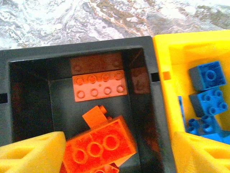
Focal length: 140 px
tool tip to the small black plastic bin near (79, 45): 0.07 m
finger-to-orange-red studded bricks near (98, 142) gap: 0.04 m
